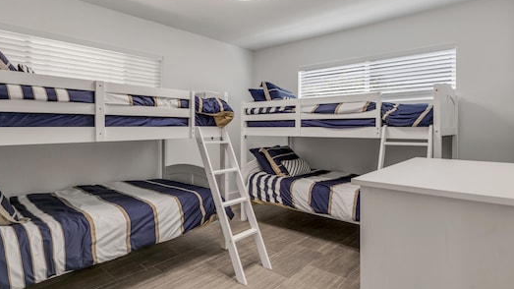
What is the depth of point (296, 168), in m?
3.506
